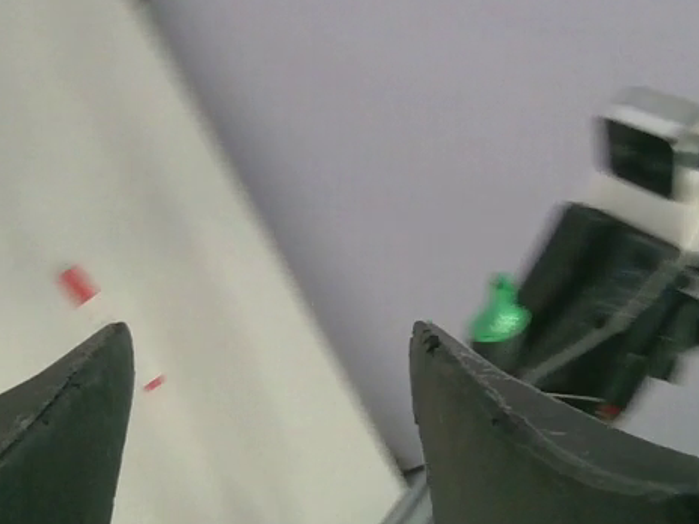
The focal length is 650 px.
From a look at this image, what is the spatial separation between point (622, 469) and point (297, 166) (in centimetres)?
75.5

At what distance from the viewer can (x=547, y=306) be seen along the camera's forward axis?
31.2 centimetres

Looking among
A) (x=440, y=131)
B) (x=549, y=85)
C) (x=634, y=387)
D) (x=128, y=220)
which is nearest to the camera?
(x=634, y=387)

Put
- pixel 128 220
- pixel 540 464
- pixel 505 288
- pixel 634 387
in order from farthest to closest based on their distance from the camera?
pixel 128 220
pixel 634 387
pixel 505 288
pixel 540 464

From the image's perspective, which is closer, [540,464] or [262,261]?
[540,464]

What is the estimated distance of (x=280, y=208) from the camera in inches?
32.56

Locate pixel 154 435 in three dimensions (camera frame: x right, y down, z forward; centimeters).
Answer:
(-15.9, 14.1, 51.1)

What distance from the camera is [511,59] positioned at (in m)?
0.685

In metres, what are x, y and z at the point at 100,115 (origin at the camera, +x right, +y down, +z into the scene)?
(-0.255, -0.150, 0.635)

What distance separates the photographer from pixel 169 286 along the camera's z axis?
60.3 cm

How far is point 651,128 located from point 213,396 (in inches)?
16.76

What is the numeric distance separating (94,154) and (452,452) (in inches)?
22.48

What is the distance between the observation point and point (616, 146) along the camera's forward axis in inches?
12.39

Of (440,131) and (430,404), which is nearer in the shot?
(430,404)

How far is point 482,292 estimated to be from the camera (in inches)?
29.38

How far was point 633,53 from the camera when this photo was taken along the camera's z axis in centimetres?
64.2

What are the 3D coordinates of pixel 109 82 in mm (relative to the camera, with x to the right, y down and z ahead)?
(-260, -194, 672)

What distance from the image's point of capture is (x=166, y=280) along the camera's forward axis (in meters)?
0.603

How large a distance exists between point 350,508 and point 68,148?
45.2 centimetres

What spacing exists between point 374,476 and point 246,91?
1.609ft

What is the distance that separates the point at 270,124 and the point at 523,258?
0.344m

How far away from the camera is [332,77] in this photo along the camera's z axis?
0.766m
